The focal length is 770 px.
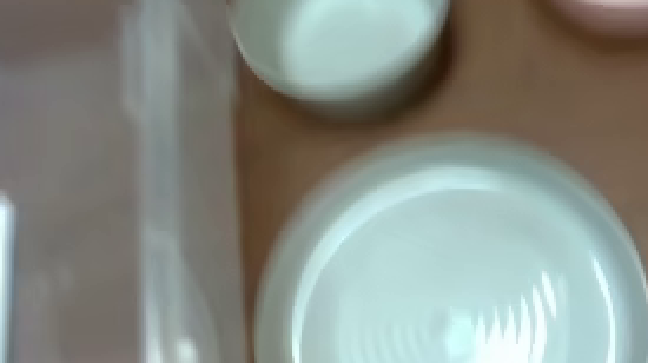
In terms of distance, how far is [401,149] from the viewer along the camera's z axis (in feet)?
1.373

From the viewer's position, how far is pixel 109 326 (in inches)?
16.64

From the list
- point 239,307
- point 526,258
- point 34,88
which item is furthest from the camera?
point 34,88

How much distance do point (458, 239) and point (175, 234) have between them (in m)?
0.159

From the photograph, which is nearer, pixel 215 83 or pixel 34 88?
pixel 215 83

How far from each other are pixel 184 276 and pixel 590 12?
25.1 centimetres

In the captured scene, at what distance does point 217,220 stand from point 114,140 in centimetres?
11.4

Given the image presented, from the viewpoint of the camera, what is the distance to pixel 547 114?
40.3cm

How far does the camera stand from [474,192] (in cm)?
39.5

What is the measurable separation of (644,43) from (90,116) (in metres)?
0.331

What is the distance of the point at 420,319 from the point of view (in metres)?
0.377

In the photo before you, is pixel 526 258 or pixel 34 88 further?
pixel 34 88

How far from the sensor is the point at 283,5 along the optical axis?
1.520ft

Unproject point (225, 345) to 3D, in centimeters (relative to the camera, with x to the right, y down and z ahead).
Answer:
(-4.8, 8.2, 38.2)

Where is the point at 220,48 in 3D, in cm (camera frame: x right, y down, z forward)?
(-5.8, -7.5, 44.2)

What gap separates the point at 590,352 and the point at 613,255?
49mm

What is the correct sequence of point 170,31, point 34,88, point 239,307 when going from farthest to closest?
point 34,88 → point 239,307 → point 170,31

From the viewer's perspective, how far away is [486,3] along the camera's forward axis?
1.447 feet

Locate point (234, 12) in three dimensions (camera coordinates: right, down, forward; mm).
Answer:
(-49, -93, 431)

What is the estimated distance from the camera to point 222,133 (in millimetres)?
434

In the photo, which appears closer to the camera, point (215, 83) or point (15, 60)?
point (215, 83)

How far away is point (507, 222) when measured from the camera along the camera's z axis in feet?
1.259

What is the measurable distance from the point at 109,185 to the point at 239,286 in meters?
0.112
